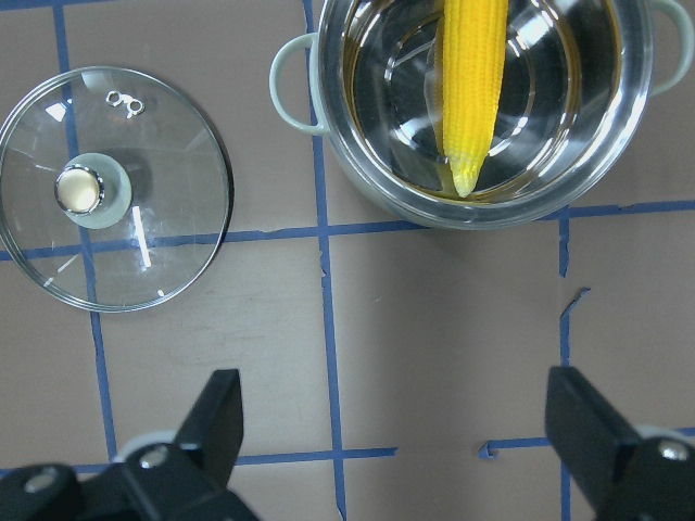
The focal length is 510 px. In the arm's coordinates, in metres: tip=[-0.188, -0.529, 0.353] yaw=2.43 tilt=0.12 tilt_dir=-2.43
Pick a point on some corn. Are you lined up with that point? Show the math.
Corn: pixel (474, 22)
Spot straight below the gripper: (370, 265)
Error right in the image ≈ 0.077 m
Error up in the image ≈ 0.191 m
Image right, in the arm's axes = (cos(yaw), sin(yaw)) = (cos(2.43), sin(2.43)) = (-0.757, 0.653)
Image up, in the arm's axes = (-sin(yaw), cos(yaw)) = (-0.653, -0.757)
Move = error right × image right + error up × image up = 0.077 × (-0.757, 0.653) + 0.191 × (-0.653, -0.757) = (-0.183, -0.094) m
Target = tip + move = (-0.188, -0.529) + (-0.183, -0.094) = (-0.371, -0.623) m
Distance to move = √((-0.183)² + (-0.094)²) = 0.206 m
Lined up (within 0.02 m)? 0.206 ≥ 0.02, so no
